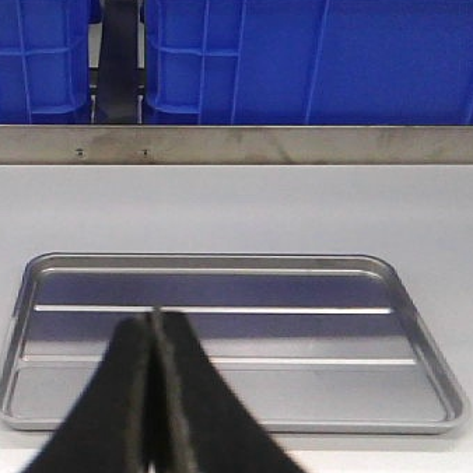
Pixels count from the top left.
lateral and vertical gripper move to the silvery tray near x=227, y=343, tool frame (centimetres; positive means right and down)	+4.5, +14.6
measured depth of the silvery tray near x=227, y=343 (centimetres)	37.7
